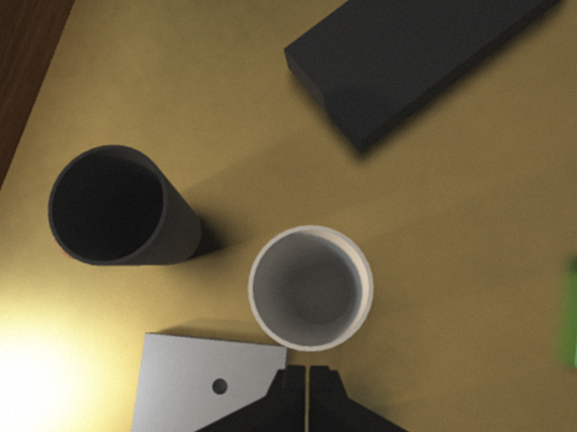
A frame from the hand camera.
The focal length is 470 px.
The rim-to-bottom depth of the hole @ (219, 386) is 0.015 meters.
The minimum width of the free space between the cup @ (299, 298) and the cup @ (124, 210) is 0.066 meters.
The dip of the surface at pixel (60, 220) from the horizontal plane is 83°.
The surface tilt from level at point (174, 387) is 0°.
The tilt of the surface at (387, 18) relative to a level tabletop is 0°.
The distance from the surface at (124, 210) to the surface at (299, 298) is 0.166 meters.
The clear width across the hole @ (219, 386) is 0.013 meters.
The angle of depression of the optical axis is 75°.
